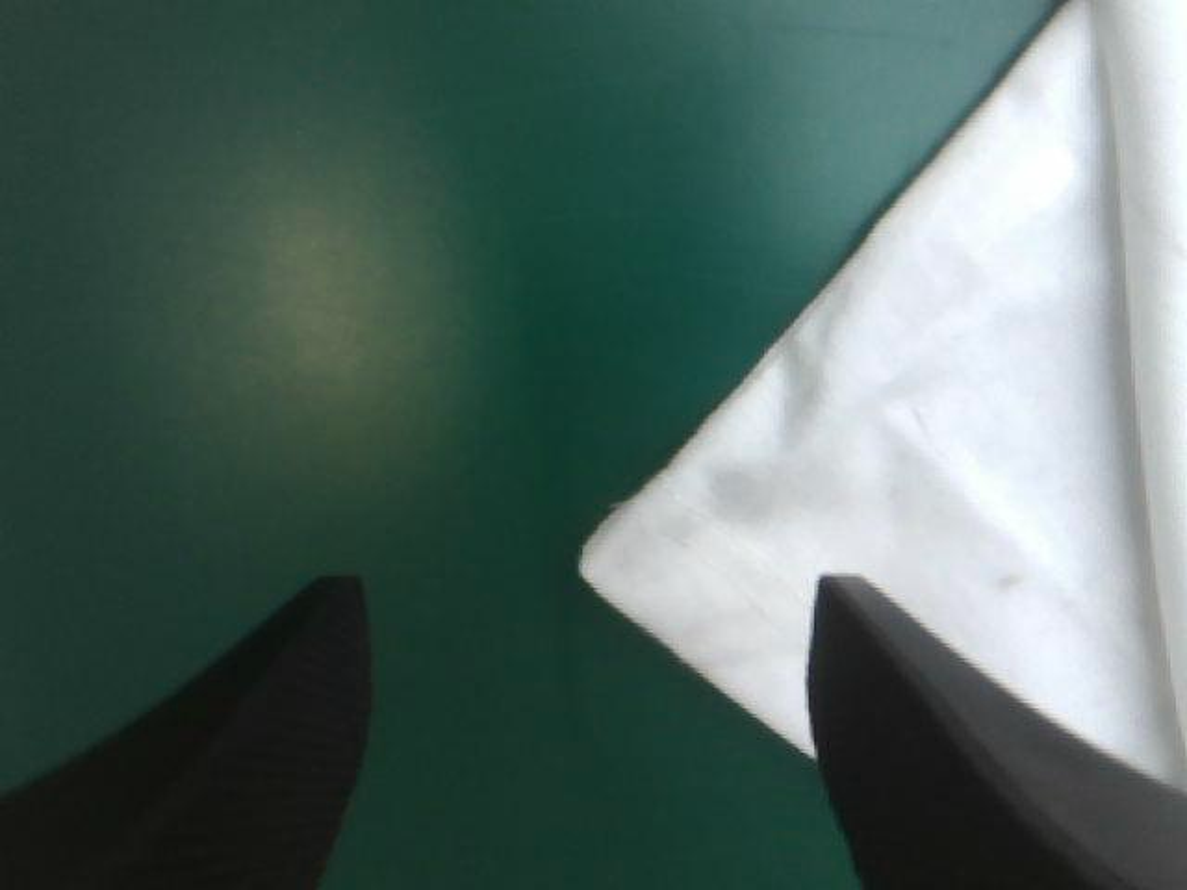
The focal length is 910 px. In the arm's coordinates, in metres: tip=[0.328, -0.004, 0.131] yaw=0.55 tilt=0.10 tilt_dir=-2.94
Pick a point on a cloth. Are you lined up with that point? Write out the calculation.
Cloth: pixel (933, 444)
Going straight down, the gripper lands at: (618, 486)
Error right in the image ≈ 0.054 m
Error up in the image ≈ 0.009 m
Image right, in the arm's axes = (cos(yaw), sin(yaw)) = (cos(0.55), sin(0.55)) = (0.853, 0.523)
Image up, in the arm's axes = (-sin(yaw), cos(yaw)) = (-0.523, 0.853)
Move = error right × image right + error up × image up = 0.054 × (0.853, 0.523) + 0.009 × (-0.523, 0.853) = (0.041, 0.036) m
New position = tip + move = (0.328, -0.004) + (0.041, 0.036) = (0.369, 0.032) m
Distance to move = √(0.041² + 0.036²) = 0.055 m
Lined up (within 0.02 m)? 0.055 ≥ 0.02, so no
